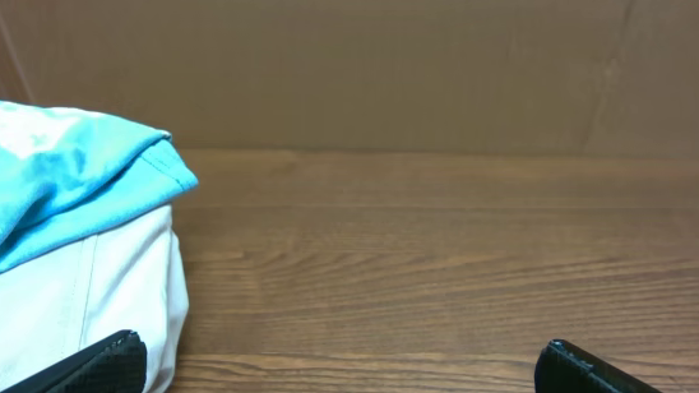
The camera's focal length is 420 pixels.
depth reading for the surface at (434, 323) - 0.325m
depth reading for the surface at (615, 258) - 0.407m
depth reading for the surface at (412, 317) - 0.332m
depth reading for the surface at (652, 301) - 0.354m
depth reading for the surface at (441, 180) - 0.547m
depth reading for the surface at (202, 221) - 0.443m
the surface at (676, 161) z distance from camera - 0.622m
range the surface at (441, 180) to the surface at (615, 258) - 0.215m
